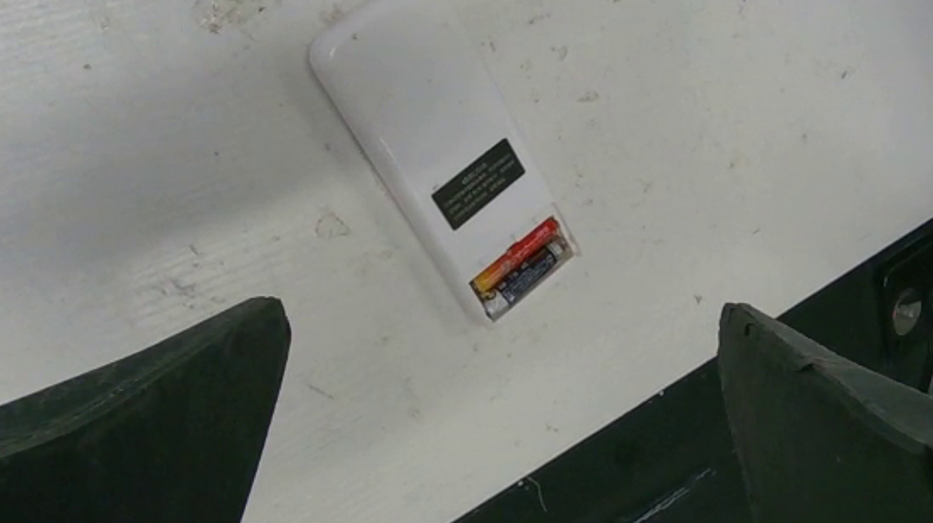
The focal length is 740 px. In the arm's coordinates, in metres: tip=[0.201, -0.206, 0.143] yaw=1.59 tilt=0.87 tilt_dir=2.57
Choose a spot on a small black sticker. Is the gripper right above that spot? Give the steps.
Small black sticker: pixel (496, 170)
Spot straight below the gripper: (308, 214)
Gap right in the picture ≈ 0.066 m
Gap up in the picture ≈ 0.014 m
Picture right, in the arm's axes = (cos(yaw), sin(yaw)) = (cos(1.59), sin(1.59)) = (-0.019, 1.000)
Picture up, in the arm's axes = (-sin(yaw), cos(yaw)) = (-1.000, -0.019)
Move = gap right × picture right + gap up × picture up = 0.066 × (-0.019, 1.000) + 0.014 × (-1.000, -0.019) = (-0.015, 0.066) m
Target = tip + move = (0.201, -0.206) + (-0.015, 0.066) = (0.186, -0.140) m
Distance to move = √((-0.015)² + 0.066²) = 0.068 m
Lined up (within 0.02 m)? 0.068 ≥ 0.02, so no
